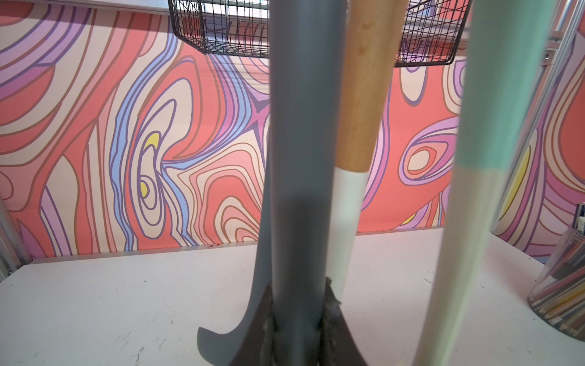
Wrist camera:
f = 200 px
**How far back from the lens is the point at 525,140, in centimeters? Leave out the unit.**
55.1

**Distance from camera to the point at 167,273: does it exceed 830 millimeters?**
No

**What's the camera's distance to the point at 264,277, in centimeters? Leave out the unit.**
9.5

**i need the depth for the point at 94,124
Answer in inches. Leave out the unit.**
15.6

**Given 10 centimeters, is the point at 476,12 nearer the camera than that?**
Yes

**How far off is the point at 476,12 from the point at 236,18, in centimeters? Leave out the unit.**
42.3

